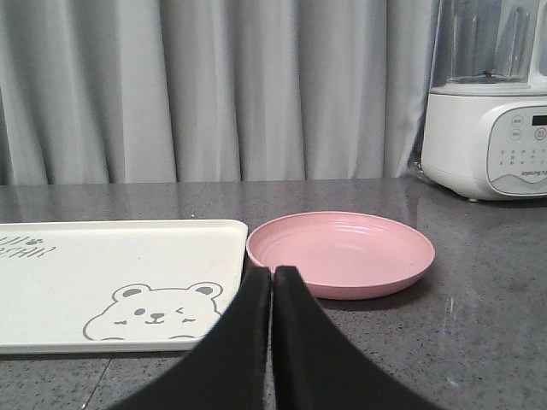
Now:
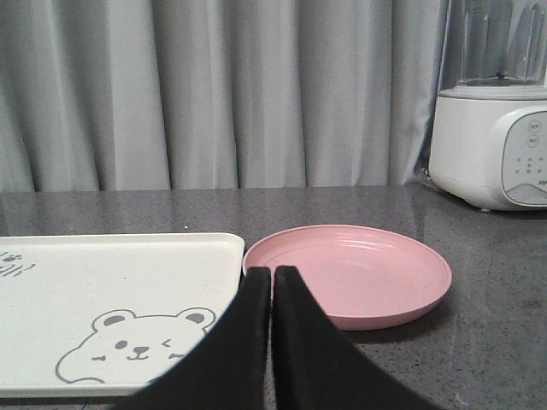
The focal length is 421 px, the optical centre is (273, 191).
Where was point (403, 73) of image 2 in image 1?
[397, 72]
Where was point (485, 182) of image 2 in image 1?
[472, 173]
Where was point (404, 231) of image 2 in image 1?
[396, 218]
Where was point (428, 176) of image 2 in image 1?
[421, 169]
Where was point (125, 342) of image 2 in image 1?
[143, 310]
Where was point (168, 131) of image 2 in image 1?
[175, 128]
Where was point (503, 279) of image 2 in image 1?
[484, 259]
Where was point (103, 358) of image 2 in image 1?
[125, 322]
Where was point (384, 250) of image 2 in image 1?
[375, 234]
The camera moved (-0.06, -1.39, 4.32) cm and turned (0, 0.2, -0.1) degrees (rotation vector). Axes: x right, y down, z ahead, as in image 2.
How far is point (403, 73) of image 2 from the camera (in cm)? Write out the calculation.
Same point in image 1: (397, 72)
Lens distortion: small
Corrected for the turn = (397, 72) rotated by (0, -0.2, 0.1) degrees = (396, 72)
Parallax in x = 396 - 403 = -7 px, too small to triangulate
Depth ≈ 76.8 cm
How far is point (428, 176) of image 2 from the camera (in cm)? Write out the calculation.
Same point in image 1: (421, 169)
Lens distortion: small
Corrected for the turn = (421, 169) rotated by (0, -0.2, 0.1) degrees = (419, 169)
Parallax in x = 419 - 428 = -9 px, too small to triangulate
Depth ≈ 76.4 cm
